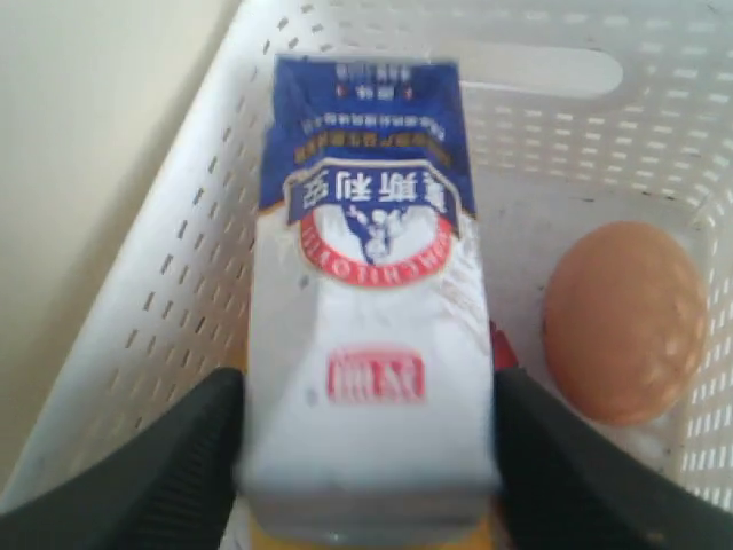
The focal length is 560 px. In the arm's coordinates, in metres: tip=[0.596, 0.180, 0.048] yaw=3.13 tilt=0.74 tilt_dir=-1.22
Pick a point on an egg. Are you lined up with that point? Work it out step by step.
Egg: pixel (624, 321)
Where the gripper would land if it went straight down: (371, 411)
Offset right in the picture ~ 0.057 m
Offset up in the picture ~ 0.025 m
Picture right, in the arm's axes = (cos(yaw), sin(yaw)) = (cos(3.13), sin(3.13)) = (-1.000, 0.012)
Picture up, in the arm's axes = (-sin(yaw), cos(yaw)) = (-0.012, -1.000)
Move = offset right * picture right + offset up * picture up = 0.057 * (-1.000, 0.012) + 0.025 * (-0.012, -1.000) = (-0.057, -0.024) m
New position = tip + move = (0.596, 0.180) + (-0.057, -0.024) = (0.539, 0.156) m
Distance to move = sqrt((-0.057)**2 + (-0.024)**2) = 0.062 m
Lined up (within 0.02 m)? 0.062 >= 0.02, so no
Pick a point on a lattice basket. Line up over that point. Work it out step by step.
Lattice basket: pixel (172, 298)
Where the gripper would land if it went straight down: (371, 411)
Offset right in the picture ~ -0.056 m
Offset up in the picture ~ 0.029 m
Picture right, in the arm's axes = (cos(yaw), sin(yaw)) = (cos(3.13), sin(3.13)) = (-1.000, 0.012)
Picture up, in the arm's axes = (-sin(yaw), cos(yaw)) = (-0.012, -1.000)
Move = offset right * picture right + offset up * picture up = -0.056 * (-1.000, 0.012) + 0.029 * (-0.012, -1.000) = (0.056, -0.030) m
New position = tip + move = (0.596, 0.180) + (0.056, -0.030) = (0.652, 0.150) m
Distance to move = sqrt(0.056**2 + (-0.030)**2) = 0.064 m
Lined up already (within 0.02 m)? 0.064 >= 0.02, so no
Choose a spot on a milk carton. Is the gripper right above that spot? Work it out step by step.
Milk carton: pixel (367, 264)
Where the gripper would land if it went straight down: (371, 411)
Offset right in the picture ~ 0.006 m
Offset up in the picture ~ 0.025 m
Picture right, in the arm's axes = (cos(yaw), sin(yaw)) = (cos(3.13), sin(3.13)) = (-1.000, 0.012)
Picture up, in the arm's axes = (-sin(yaw), cos(yaw)) = (-0.012, -1.000)
Move = offset right * picture right + offset up * picture up = 0.006 * (-1.000, 0.012) + 0.025 * (-0.012, -1.000) = (-0.006, -0.025) m
New position = tip + move = (0.596, 0.180) + (-0.006, -0.025) = (0.590, 0.155) m
Distance to move = sqrt((-0.006)**2 + (-0.025)**2) = 0.026 m
Lined up (within 0.02 m)? 0.026 >= 0.02, so no
